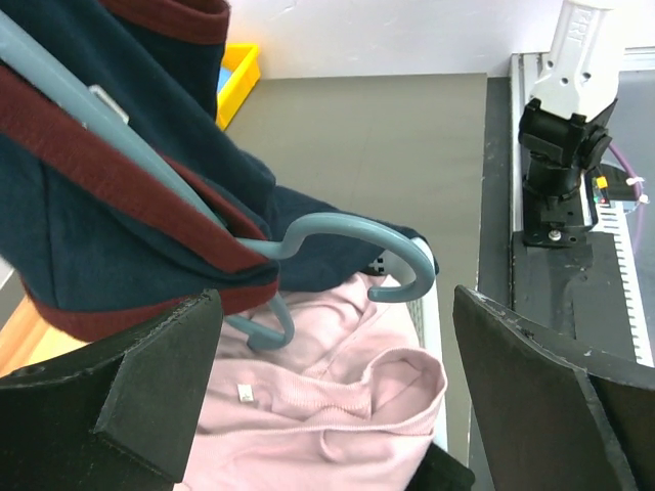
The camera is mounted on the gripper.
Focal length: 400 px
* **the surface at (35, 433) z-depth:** 2.4 inches
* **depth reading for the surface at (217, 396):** 12.7 inches
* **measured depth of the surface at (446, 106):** 26.5 inches
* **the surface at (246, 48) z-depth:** 30.9 inches
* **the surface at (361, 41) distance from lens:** 28.9 inches
